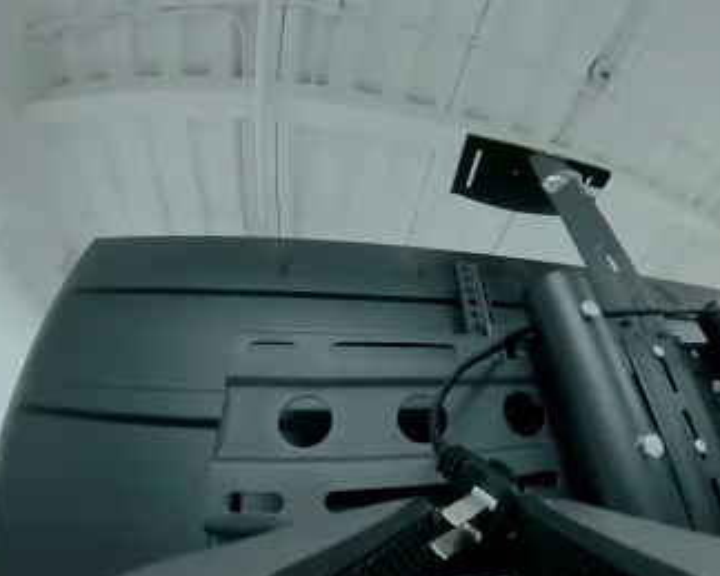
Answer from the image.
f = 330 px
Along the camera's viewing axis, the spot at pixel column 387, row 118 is 1.3 m out.
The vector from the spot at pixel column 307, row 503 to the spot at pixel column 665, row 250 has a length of 2.9 m.
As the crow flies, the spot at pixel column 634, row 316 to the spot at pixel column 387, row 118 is 1.3 m.
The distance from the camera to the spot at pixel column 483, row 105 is 1.4 m.
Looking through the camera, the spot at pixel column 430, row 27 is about 1.2 m away.
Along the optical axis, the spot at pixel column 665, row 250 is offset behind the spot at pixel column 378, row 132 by 0.5 m.
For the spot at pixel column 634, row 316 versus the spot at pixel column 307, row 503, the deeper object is the spot at pixel column 634, row 316.
